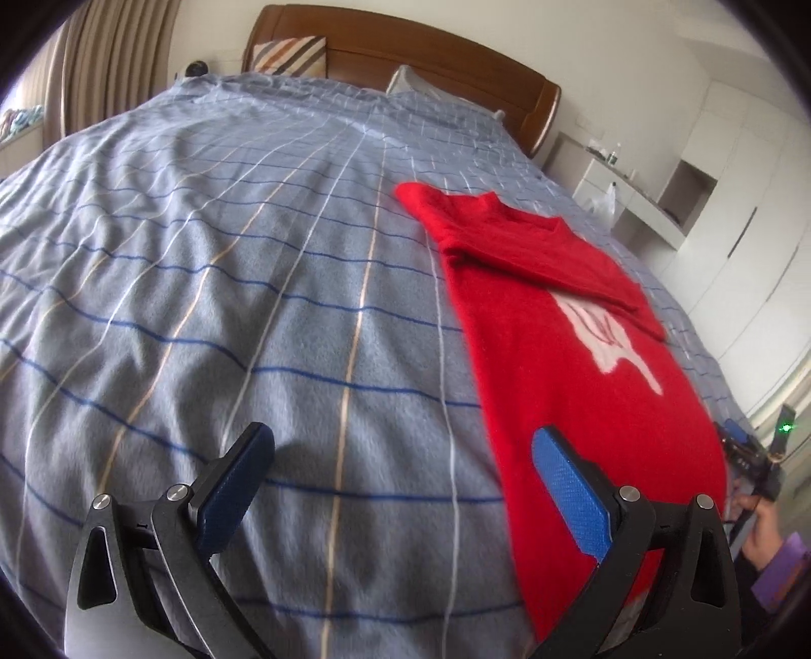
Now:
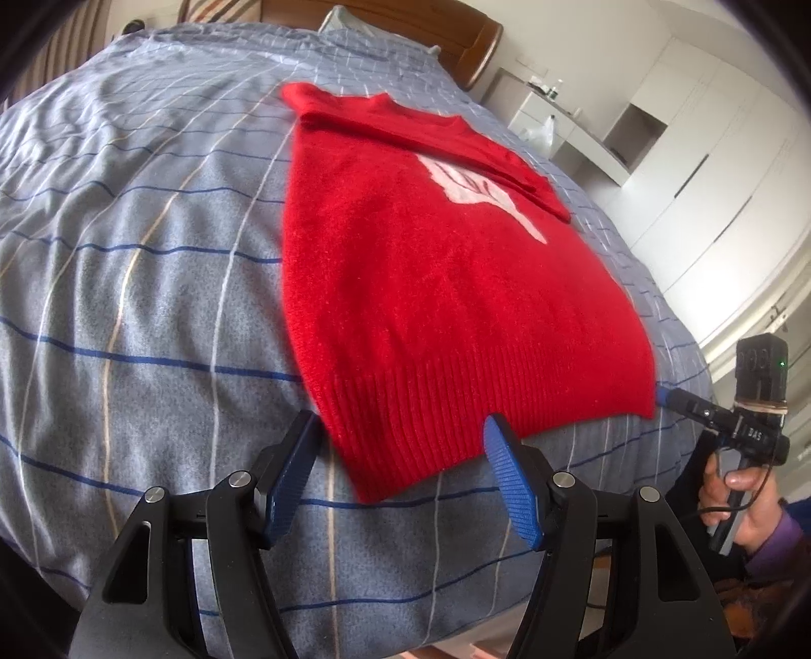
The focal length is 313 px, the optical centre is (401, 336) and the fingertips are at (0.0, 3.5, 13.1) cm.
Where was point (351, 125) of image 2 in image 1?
[494, 263]
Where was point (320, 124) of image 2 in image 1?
[464, 260]
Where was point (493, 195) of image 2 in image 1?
[617, 338]
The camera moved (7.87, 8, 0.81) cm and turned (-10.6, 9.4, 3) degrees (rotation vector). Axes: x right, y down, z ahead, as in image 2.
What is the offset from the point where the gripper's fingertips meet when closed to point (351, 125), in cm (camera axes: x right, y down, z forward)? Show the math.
Match in image 1: (494, 263)
Lens distortion: too large to triangulate
Depth by eye ≈ 23.2 cm
Right of the camera ≈ -4.6 cm
Down from the camera ≈ -18.9 cm
Offset = (right, down, depth) - fingertips = (-4.6, -18.9, 23.2) - (0.0, 3.5, 13.1) = (-4.6, -22.4, 10.1) cm
Is that point where the fingertips would close? no
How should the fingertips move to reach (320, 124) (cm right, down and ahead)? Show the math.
Match in image 1: (464, 260)
Lens distortion: too large to triangulate
Depth by eye ≈ 22.3 cm
Right of the camera ≈ -7.1 cm
Down from the camera ≈ -18.6 cm
Offset = (right, down, depth) - fingertips = (-7.1, -18.6, 22.3) - (0.0, 3.5, 13.1) = (-7.1, -22.1, 9.2) cm
Is that point where the fingertips would close? no
